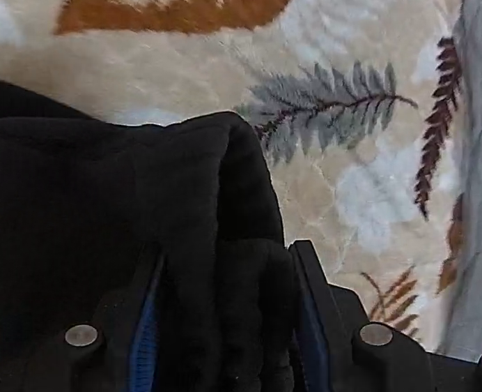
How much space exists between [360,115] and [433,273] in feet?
0.625

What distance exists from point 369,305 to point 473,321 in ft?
0.569

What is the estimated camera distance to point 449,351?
0.418 meters

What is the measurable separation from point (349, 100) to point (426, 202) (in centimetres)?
14.8

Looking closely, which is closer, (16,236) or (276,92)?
(16,236)

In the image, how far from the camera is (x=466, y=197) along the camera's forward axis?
42.7 cm

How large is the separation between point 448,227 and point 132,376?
411 millimetres

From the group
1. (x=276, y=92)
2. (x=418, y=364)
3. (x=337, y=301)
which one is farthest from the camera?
(x=276, y=92)

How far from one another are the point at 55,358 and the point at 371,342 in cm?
5.8

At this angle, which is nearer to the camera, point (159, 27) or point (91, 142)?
point (91, 142)

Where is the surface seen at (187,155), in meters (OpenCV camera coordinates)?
(-0.014, -0.011, 0.114)

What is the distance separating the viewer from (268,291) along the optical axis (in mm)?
112

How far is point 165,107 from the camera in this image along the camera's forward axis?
0.692ft

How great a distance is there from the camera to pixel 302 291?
95 millimetres

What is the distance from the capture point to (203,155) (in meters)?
0.113

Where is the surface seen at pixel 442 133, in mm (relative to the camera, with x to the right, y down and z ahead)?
(204, -58, 396)

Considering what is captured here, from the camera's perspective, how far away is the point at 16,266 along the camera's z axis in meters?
0.138

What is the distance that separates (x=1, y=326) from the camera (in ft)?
0.438

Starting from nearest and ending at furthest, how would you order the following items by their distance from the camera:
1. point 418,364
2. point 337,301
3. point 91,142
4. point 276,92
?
point 418,364
point 337,301
point 91,142
point 276,92

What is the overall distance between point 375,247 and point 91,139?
23.9 cm

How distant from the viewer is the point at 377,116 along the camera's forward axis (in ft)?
1.044

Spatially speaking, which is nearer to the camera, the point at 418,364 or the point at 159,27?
the point at 418,364

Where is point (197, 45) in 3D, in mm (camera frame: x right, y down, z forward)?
(-23, -80, 219)
